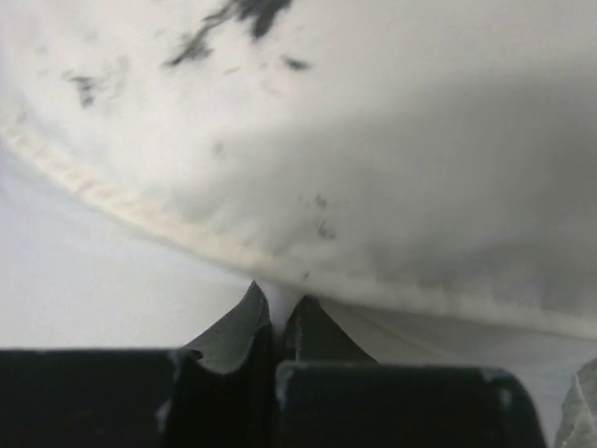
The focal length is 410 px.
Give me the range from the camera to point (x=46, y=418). 0.031 m
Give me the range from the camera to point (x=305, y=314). 0.101 m
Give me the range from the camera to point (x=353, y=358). 0.033 m
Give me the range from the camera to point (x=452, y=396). 0.031 m
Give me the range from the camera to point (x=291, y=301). 0.112 m
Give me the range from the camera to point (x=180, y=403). 0.038 m
